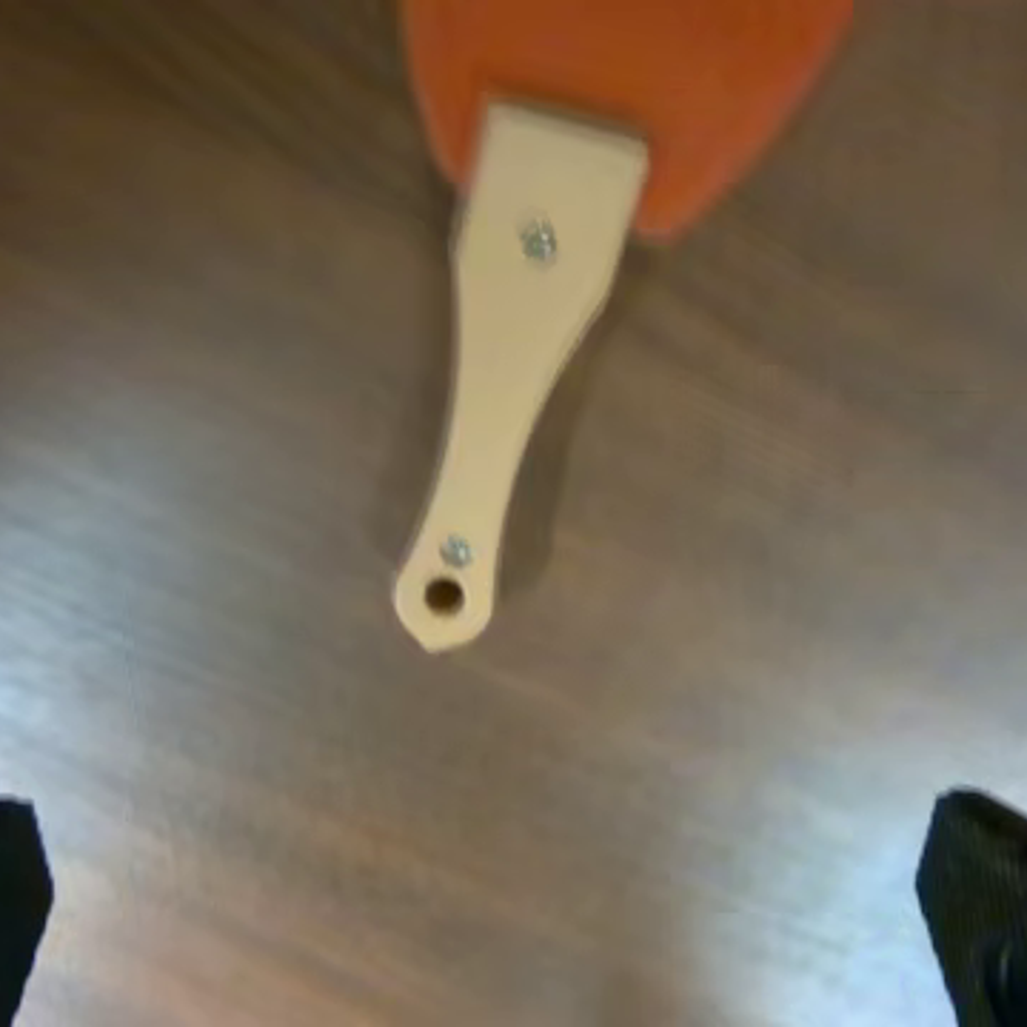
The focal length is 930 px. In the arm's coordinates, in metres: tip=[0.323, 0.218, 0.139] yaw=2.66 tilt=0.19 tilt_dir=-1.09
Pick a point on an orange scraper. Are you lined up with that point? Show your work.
Orange scraper: pixel (606, 104)
Going straight down, the gripper lands at: (580, 453)
Offset right in the picture ≈ 0.003 m
Offset up in the picture ≈ 0.080 m
Picture right, in the arm's axes = (cos(yaw), sin(yaw)) = (cos(2.66), sin(2.66)) = (-0.886, 0.463)
Picture up, in the arm's axes = (-sin(yaw), cos(yaw)) = (-0.463, -0.886)
Move = offset right × picture right + offset up × picture up = 0.003 × (-0.886, 0.463) + 0.080 × (-0.463, -0.886) = (-0.040, -0.069) m
New position = tip + move = (0.323, 0.218) + (-0.040, -0.069) = (0.283, 0.149) m
Distance to move = √((-0.040)² + (-0.069)²) = 0.080 m
Lined up (within 0.02 m)? 0.080 ≥ 0.02, so no
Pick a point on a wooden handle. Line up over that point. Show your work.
Wooden handle: pixel (560, 169)
Going straight down, the gripper lands at: (580, 453)
Offset right in the picture ≈ -0.006 m
Offset up in the picture ≈ 0.067 m
Picture right, in the arm's axes = (cos(yaw), sin(yaw)) = (cos(2.66), sin(2.66)) = (-0.886, 0.463)
Picture up, in the arm's axes = (-sin(yaw), cos(yaw)) = (-0.463, -0.886)
Move = offset right × picture right + offset up × picture up = -0.006 × (-0.886, 0.463) + 0.067 × (-0.463, -0.886) = (-0.026, -0.062) m
New position = tip + move = (0.323, 0.218) + (-0.026, -0.062) = (0.297, 0.156) m
Distance to move = √((-0.026)² + (-0.062)²) = 0.067 m
Lined up already (within 0.02 m)? 0.067 ≥ 0.02, so no
